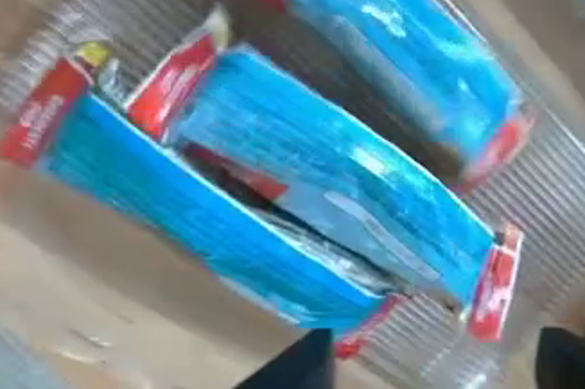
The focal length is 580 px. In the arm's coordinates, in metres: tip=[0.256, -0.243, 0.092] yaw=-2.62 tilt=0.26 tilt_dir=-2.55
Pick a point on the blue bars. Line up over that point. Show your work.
Blue bars: pixel (309, 178)
Where the gripper would land: (349, 229)
Gap right in the image ≈ -0.012 m
Gap up in the image ≈ 0.016 m
Image right, in the arm's axes = (cos(yaw), sin(yaw)) = (cos(-2.62), sin(-2.62)) = (-0.867, -0.498)
Image up, in the arm's axes = (-sin(yaw), cos(yaw)) = (0.498, -0.867)
Move = gap right × image right + gap up × image up = -0.012 × (-0.867, -0.498) + 0.016 × (0.498, -0.867) = (0.018, -0.008) m
Goal = tip + move = (0.256, -0.243) + (0.018, -0.008) = (0.274, -0.251) m
Length of the move = √(0.018² + (-0.008)²) = 0.01970 m
Lined up before moving (within 0.02 m)? 0.01970 < 0.02, so yes
